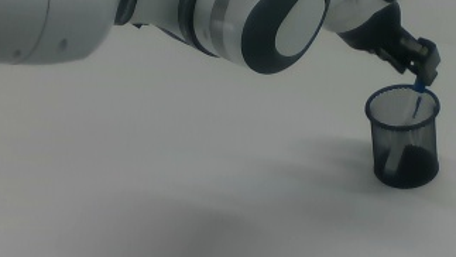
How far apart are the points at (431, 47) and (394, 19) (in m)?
0.05
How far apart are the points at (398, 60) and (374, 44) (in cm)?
5.7
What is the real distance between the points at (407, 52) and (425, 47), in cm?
5.3
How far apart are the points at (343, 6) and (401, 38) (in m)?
0.11
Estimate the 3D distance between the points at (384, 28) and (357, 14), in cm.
5.5
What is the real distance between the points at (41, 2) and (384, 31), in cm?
42.4
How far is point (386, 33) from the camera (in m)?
0.94
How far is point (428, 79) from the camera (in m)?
1.03
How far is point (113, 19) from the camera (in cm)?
68.1
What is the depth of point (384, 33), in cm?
93.4
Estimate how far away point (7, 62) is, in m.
0.65
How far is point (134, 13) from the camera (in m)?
0.83
